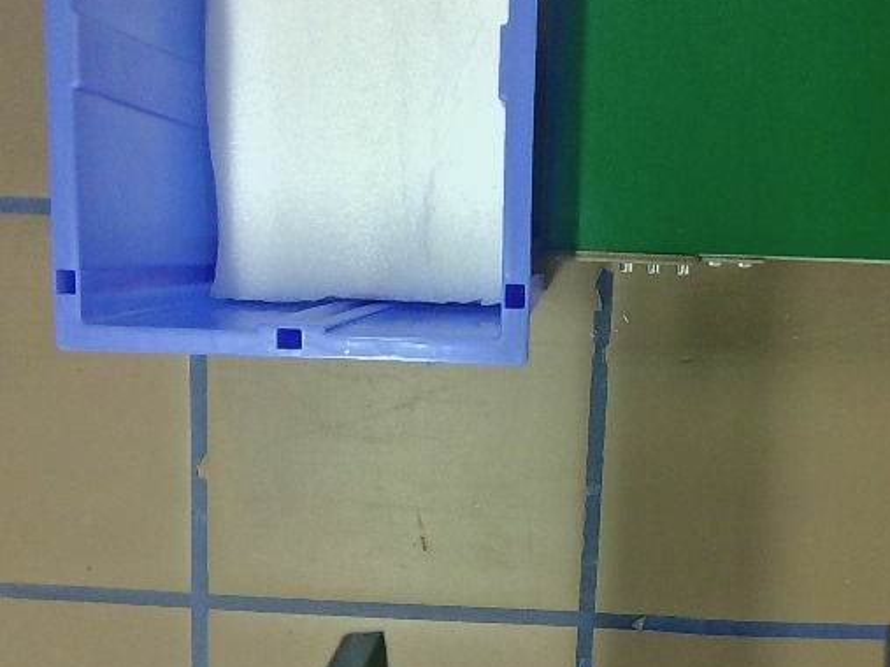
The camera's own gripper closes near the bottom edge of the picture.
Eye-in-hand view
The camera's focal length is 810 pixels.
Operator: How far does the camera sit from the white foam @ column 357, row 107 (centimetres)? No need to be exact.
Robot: It's 43 cm away.
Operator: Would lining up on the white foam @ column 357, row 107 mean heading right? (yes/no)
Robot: no
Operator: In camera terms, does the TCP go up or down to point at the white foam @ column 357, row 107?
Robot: Should be up.
